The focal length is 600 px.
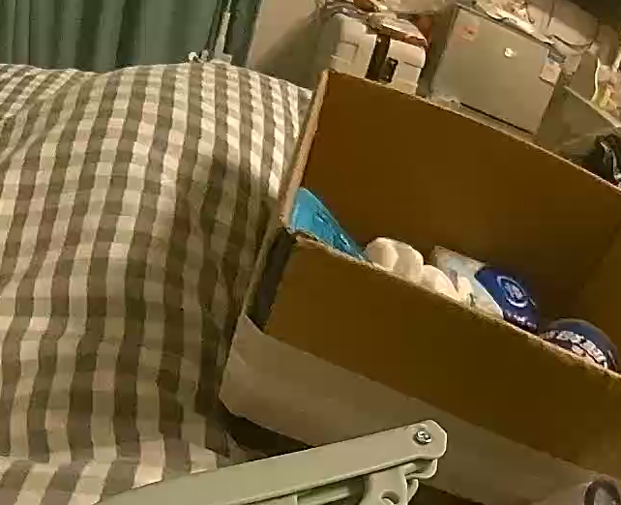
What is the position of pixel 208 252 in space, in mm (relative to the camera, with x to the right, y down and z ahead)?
(-51, 0, 298)

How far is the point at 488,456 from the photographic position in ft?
0.708

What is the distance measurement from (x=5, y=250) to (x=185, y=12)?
1.947 meters

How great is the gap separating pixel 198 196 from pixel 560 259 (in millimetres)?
234

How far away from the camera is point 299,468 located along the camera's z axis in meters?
0.122

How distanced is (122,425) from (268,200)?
0.576 feet

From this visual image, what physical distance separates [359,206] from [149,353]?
17.6 cm

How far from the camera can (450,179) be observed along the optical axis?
35.3 centimetres

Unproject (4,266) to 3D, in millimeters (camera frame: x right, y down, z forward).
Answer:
(-156, 3, 278)

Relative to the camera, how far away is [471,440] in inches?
8.38

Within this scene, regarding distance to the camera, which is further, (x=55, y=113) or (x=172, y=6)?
(x=172, y=6)

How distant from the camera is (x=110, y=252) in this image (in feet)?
0.910

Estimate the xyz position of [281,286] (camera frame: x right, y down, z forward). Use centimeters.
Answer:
(-0.9, 1.1, 19.1)

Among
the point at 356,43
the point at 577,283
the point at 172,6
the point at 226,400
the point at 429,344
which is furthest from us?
the point at 172,6

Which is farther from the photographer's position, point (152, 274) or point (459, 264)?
point (459, 264)

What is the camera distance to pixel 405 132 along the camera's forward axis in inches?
13.46

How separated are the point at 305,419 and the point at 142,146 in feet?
0.628

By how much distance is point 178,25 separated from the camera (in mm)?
2027

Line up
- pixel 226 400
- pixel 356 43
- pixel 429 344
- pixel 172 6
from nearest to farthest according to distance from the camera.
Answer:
pixel 429 344
pixel 226 400
pixel 356 43
pixel 172 6

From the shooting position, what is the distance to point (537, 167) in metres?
0.341

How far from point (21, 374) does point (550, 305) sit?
33.4 cm

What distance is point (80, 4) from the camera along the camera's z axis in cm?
191.3

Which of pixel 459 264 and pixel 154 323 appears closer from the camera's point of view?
pixel 154 323
